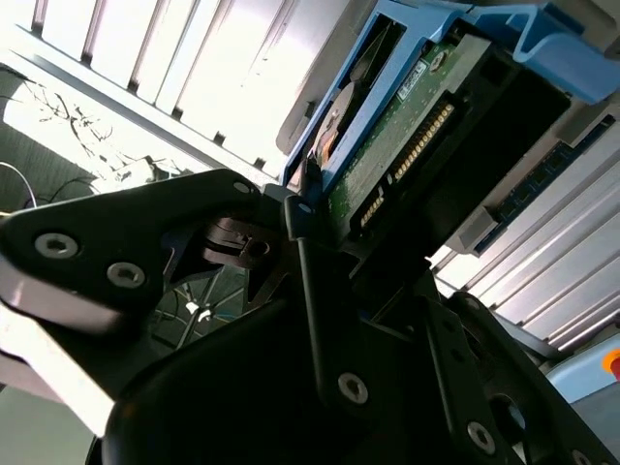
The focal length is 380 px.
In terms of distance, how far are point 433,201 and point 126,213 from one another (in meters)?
0.075

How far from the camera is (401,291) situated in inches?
4.52

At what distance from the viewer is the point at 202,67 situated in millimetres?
300

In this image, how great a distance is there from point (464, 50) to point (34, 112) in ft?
4.862

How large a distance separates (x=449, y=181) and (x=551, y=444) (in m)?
0.066

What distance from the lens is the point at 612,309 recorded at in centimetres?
38.5

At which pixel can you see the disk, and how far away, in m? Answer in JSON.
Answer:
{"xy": [388, 156], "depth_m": 0.111}

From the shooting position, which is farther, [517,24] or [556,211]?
[556,211]

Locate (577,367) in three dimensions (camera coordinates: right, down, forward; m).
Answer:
(0.275, 0.140, 0.387)

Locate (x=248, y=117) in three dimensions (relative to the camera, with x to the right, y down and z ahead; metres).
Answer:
(-0.050, -0.094, 0.318)

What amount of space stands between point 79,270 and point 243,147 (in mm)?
277

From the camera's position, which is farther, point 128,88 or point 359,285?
point 128,88

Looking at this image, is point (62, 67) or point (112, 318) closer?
point (112, 318)

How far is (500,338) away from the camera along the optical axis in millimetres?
113

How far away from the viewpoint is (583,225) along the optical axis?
1.121 ft

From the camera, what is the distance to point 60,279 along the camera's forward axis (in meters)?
0.064

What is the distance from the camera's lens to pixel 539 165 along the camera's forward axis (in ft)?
1.002

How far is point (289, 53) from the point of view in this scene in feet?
0.952
